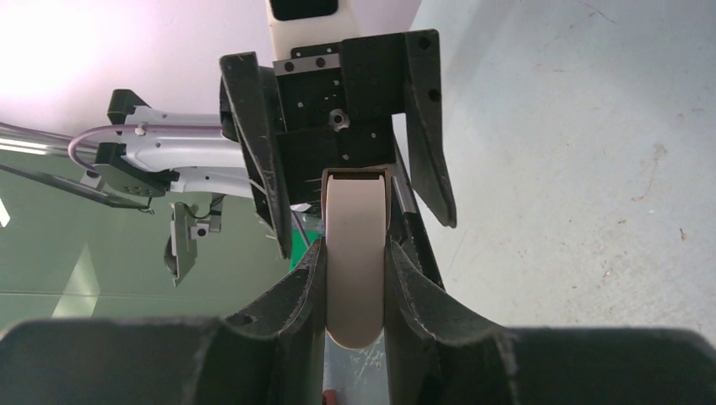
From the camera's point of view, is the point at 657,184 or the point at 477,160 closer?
the point at 657,184

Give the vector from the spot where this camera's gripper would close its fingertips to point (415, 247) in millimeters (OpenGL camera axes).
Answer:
(82, -49, -386)

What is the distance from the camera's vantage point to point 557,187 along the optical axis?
0.312 m

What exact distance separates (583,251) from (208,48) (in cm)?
72.2

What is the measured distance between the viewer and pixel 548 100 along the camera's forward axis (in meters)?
0.334

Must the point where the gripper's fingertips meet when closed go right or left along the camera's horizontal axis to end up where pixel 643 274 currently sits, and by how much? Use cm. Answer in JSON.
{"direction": "right", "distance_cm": 18.9}

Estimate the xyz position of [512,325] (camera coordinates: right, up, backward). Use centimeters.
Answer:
(14.2, -11.5, -34.1)

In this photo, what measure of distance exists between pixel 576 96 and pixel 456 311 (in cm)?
30.3

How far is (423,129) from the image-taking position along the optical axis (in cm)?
20.4

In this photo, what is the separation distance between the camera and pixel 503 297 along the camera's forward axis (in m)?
0.356

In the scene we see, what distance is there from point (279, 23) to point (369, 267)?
0.176 metres

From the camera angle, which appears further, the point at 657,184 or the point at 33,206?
the point at 33,206

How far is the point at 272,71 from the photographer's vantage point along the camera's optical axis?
0.230 metres

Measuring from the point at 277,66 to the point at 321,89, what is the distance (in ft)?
0.103

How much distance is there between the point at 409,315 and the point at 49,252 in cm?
188.8

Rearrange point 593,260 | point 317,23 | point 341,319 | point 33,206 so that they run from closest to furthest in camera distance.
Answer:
1. point 341,319
2. point 317,23
3. point 593,260
4. point 33,206

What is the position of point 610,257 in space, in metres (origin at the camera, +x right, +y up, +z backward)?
(0.180, -0.040, -0.260)

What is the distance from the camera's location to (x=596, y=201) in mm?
276

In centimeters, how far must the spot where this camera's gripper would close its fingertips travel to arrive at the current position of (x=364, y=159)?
12.0

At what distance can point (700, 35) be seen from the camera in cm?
22.6

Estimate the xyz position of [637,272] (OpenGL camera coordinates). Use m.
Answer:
(0.185, -0.047, -0.242)

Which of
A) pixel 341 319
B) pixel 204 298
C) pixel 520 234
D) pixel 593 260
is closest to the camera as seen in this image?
pixel 341 319

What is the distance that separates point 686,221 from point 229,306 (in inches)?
74.79

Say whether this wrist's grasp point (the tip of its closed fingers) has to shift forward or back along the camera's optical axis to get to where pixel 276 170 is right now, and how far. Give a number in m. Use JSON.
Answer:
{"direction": "forward", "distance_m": 0.044}

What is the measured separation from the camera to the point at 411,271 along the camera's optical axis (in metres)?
0.105

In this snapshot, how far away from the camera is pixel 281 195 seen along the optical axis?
18.7 centimetres
